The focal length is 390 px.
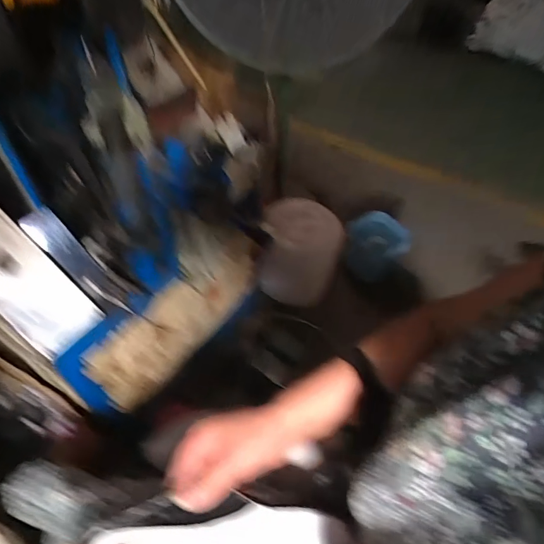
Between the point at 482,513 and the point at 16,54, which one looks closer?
the point at 482,513

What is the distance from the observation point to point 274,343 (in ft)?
4.67

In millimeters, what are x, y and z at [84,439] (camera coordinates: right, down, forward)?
(-468, 420, 974)

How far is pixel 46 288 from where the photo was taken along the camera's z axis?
74.9cm

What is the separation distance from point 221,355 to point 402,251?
873mm

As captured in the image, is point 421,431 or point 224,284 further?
point 224,284

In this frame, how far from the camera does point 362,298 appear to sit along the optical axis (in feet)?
5.14

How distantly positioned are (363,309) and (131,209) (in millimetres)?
1006

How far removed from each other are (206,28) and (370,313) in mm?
1097

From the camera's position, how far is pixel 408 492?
25.7 cm

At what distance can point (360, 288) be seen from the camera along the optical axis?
158.1 cm

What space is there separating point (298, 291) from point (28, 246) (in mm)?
962

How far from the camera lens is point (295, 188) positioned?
189.9 centimetres

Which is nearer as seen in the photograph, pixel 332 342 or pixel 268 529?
pixel 268 529

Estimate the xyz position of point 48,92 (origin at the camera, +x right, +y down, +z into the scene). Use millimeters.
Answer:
(-492, -395, 888)

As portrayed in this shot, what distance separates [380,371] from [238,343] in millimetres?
1051

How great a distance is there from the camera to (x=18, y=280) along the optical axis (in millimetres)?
730

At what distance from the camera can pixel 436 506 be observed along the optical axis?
0.806 ft

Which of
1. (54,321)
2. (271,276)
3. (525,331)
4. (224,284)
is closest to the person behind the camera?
(525,331)

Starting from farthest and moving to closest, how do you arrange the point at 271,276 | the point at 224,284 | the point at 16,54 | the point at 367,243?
1. the point at 367,243
2. the point at 271,276
3. the point at 224,284
4. the point at 16,54

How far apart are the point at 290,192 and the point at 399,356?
1.57 metres

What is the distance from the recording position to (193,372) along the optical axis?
1.32m

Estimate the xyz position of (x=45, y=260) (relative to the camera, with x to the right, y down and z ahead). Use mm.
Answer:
(-433, -22, 762)
